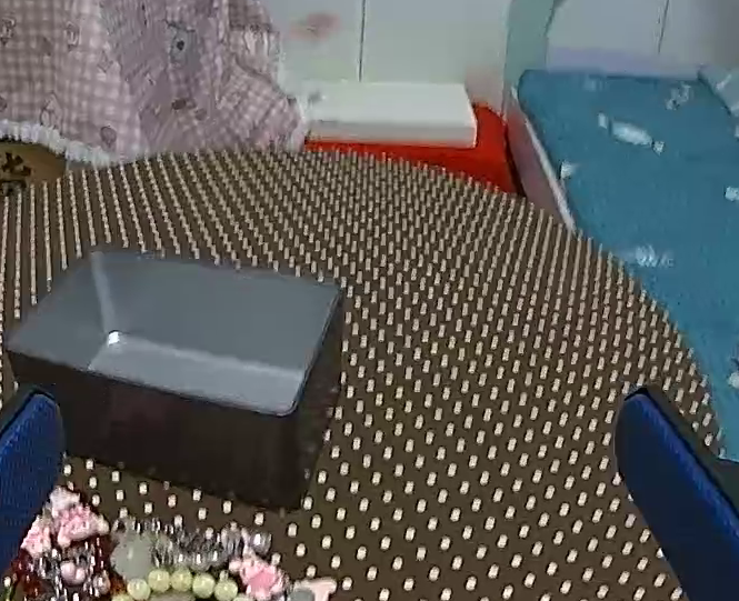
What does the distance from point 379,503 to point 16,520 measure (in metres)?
0.238

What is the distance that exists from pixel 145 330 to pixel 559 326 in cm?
25.4

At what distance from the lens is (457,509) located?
0.314 m

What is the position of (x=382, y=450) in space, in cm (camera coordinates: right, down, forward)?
(0.7, 7.6, 34.3)

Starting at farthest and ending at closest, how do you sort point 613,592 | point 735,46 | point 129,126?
point 735,46, point 129,126, point 613,592

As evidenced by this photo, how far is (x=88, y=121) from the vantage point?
98.2cm

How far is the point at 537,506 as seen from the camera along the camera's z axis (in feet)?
1.033

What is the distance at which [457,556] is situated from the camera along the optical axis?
0.959 feet

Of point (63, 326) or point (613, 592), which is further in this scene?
point (63, 326)

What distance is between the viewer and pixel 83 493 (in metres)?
0.302

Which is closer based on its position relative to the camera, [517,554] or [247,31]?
[517,554]

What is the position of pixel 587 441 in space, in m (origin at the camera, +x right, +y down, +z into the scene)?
(0.115, 0.077, 0.347)

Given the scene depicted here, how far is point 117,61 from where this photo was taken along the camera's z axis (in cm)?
96.0

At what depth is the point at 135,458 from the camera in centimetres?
30.8

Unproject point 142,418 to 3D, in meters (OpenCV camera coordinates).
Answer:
(-0.098, 0.054, 0.289)

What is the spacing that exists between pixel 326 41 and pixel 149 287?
1.451 meters

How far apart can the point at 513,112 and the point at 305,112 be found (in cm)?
51.4

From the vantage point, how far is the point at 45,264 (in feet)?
1.500

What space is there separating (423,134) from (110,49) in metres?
0.752

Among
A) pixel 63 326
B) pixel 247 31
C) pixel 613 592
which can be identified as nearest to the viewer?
pixel 613 592

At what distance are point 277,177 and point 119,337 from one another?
235 mm

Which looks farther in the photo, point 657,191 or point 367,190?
point 657,191

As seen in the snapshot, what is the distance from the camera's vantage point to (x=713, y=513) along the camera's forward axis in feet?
0.264
